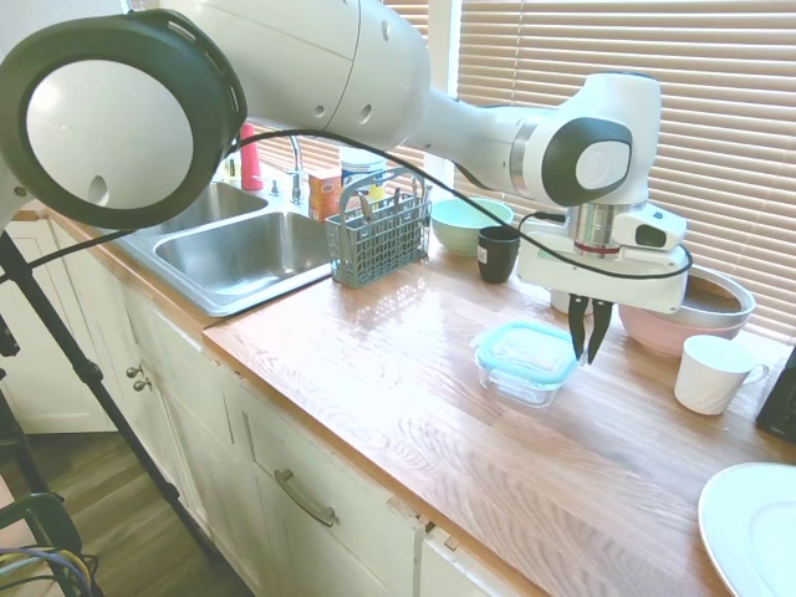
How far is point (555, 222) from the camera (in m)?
0.61
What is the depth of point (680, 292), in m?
0.53
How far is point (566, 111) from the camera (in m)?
0.46
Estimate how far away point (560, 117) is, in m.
0.46
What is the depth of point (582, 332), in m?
0.63
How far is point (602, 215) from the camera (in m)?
0.53
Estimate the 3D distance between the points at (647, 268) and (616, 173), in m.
0.13
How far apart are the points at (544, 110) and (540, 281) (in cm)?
22.7
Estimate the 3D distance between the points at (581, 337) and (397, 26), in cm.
44.9
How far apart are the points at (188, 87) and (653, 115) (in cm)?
44.4
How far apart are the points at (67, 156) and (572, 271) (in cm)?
52.7
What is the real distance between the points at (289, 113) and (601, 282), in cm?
41.8
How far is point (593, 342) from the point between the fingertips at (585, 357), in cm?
3.5
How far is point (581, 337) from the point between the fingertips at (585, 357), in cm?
3.6
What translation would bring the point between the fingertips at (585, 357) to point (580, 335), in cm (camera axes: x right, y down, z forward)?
-1.4, -3.1, -1.9
